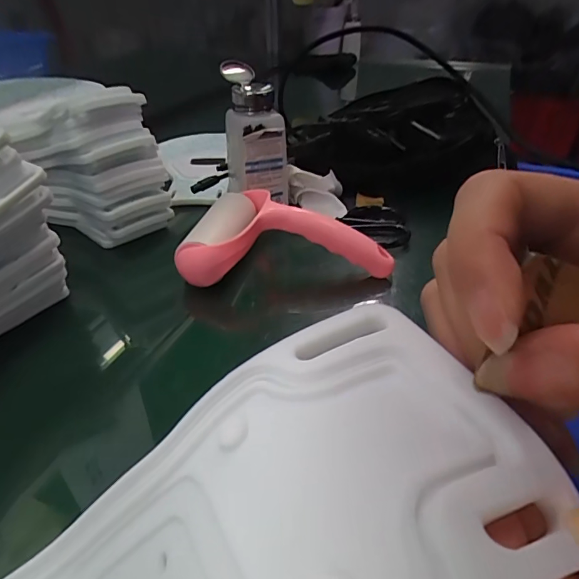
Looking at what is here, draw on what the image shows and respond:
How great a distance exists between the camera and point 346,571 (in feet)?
0.224

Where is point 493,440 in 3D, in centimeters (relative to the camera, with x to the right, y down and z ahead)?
(4.2, 3.1, 8.8)

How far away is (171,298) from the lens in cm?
47.0

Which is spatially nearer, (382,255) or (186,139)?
(382,255)

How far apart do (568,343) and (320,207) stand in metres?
0.382

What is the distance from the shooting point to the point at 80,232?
443mm

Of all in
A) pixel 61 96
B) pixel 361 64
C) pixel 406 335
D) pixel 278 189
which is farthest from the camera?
pixel 361 64

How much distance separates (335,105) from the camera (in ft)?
4.169

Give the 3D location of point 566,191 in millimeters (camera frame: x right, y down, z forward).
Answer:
(70, -25, 110)

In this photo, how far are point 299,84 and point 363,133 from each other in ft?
1.893

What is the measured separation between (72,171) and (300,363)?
373 millimetres

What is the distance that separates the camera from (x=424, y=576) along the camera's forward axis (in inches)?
2.45

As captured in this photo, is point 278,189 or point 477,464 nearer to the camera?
point 477,464

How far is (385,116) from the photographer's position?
506 millimetres

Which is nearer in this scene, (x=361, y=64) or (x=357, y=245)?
(x=357, y=245)

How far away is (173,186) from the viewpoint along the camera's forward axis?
53.0cm

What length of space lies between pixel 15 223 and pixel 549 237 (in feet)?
0.969

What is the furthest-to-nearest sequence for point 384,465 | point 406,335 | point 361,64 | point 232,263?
point 361,64
point 232,263
point 406,335
point 384,465

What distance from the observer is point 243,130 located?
393 mm

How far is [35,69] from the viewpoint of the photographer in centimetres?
79.8

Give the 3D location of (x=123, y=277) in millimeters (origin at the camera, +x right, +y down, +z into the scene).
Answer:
(-167, -12, 432)

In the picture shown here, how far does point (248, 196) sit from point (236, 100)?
8.7 cm

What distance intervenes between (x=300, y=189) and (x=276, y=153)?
2.36 inches
